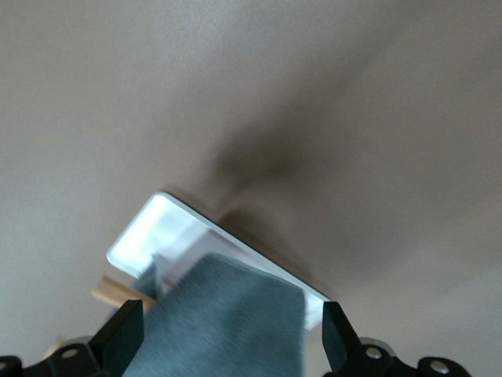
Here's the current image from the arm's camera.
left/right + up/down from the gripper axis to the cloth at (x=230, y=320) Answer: left by 6 mm, down by 38 mm
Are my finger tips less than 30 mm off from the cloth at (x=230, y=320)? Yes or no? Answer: no
